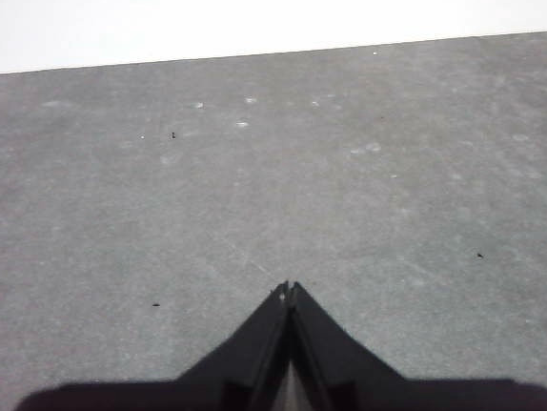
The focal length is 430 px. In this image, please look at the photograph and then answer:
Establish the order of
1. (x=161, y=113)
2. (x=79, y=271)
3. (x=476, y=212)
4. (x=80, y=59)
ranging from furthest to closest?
(x=80, y=59) > (x=161, y=113) > (x=476, y=212) > (x=79, y=271)

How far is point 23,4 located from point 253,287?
0.586 m

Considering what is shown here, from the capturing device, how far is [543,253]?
0.295 metres

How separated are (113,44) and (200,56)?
12.9 centimetres

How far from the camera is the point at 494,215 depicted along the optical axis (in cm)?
33.2

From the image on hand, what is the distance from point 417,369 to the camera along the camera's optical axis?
0.738 ft

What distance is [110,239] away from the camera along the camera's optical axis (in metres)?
0.328

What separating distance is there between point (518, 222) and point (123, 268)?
29.1 cm

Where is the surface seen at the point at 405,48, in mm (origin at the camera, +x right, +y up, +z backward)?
(217, 258, -708)

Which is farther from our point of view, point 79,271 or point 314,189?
point 314,189

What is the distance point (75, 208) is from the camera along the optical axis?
365mm

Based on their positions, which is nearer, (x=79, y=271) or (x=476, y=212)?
(x=79, y=271)

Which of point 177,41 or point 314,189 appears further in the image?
point 177,41

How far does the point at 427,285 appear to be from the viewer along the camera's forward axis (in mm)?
274

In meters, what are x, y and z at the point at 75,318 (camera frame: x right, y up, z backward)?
(-0.119, -0.069, -0.267)

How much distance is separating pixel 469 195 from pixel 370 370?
314mm

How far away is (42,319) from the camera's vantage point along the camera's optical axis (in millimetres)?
267

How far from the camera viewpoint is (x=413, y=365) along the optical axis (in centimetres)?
22.7

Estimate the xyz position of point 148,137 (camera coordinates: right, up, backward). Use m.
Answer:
(-0.134, 0.073, -0.471)

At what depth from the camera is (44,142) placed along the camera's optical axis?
0.470m

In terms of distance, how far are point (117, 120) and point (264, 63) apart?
25.7 centimetres

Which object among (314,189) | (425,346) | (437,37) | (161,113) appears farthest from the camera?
(437,37)

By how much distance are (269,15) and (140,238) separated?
19.20 inches
